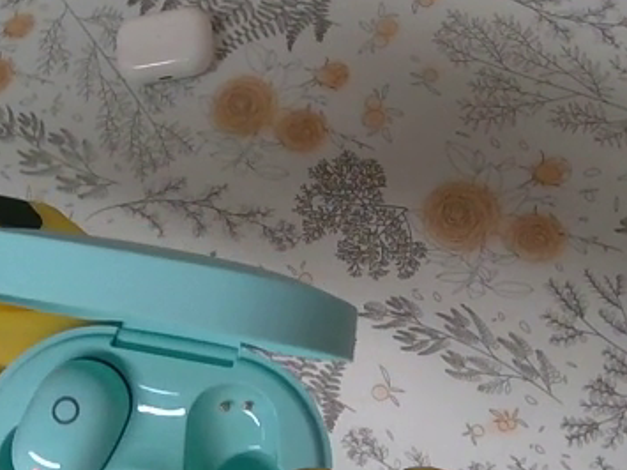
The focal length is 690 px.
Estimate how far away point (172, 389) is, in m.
0.11
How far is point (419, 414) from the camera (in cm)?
35.0
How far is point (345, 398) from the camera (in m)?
0.36
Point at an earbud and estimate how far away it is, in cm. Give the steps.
Pixel: (71, 428)
Edge pixels: (29, 406), (113, 448)
Apparent span = sqrt((113 - 29)^2 + (448 - 406)^2) = 94 px
Real span ≈ 1.4 cm
Depth = focal length * real span / apparent span = 690 * 1.4 / 94 = 10.3 cm
